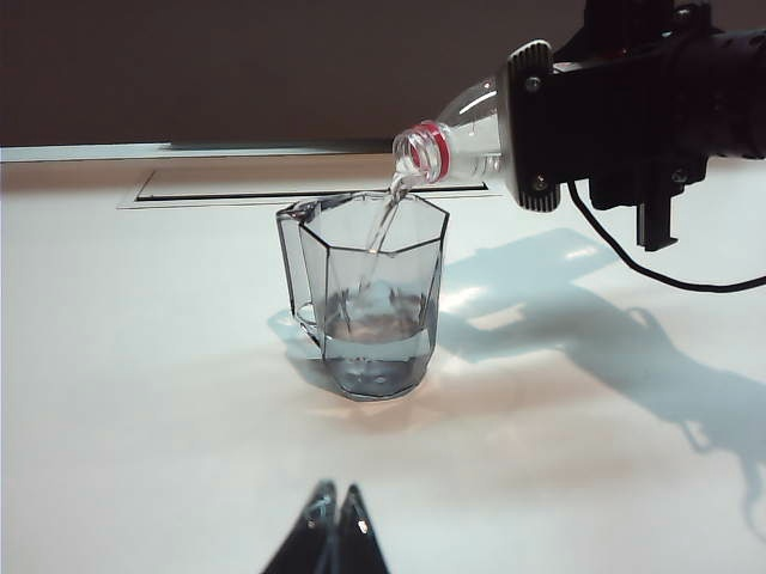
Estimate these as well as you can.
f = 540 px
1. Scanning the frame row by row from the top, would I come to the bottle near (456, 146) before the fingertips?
Yes.
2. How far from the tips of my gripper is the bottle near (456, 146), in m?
0.245 meters.
